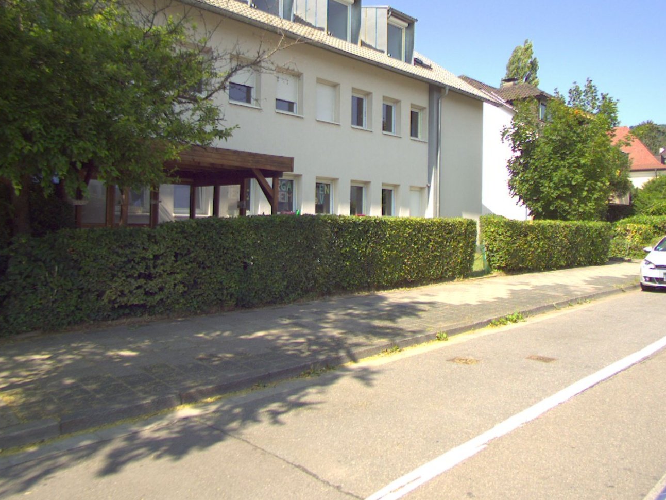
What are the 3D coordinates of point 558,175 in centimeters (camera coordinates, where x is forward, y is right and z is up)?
(1889, 791, 256)

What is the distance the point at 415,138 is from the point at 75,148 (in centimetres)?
1588

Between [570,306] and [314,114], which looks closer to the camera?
[570,306]

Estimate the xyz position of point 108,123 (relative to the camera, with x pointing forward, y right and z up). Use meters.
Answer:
(5.56, -2.57, 1.38)

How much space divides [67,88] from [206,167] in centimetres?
462

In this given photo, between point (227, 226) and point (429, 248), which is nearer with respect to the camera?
point (227, 226)

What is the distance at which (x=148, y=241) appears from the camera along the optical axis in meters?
6.92

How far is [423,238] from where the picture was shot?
1184 cm

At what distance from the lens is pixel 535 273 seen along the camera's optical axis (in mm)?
14791

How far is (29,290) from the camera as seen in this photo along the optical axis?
236 inches

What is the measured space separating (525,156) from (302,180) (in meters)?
9.13

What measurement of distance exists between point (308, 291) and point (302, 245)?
93 centimetres

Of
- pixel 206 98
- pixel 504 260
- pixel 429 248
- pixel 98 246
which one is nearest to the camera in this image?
pixel 206 98

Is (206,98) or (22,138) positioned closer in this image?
(22,138)

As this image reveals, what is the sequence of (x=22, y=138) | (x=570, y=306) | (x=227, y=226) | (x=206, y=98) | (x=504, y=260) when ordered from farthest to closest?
1. (x=504, y=260)
2. (x=570, y=306)
3. (x=227, y=226)
4. (x=206, y=98)
5. (x=22, y=138)

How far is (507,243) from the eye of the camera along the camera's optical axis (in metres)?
14.4

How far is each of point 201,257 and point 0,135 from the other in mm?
3217

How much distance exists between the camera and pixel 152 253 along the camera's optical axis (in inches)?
279

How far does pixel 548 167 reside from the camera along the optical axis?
19.4m

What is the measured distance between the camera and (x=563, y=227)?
54.6 ft

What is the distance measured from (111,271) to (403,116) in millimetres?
14518

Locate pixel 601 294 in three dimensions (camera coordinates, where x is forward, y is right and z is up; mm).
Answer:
(11857, 5813, -895)

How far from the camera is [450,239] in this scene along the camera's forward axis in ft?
41.3
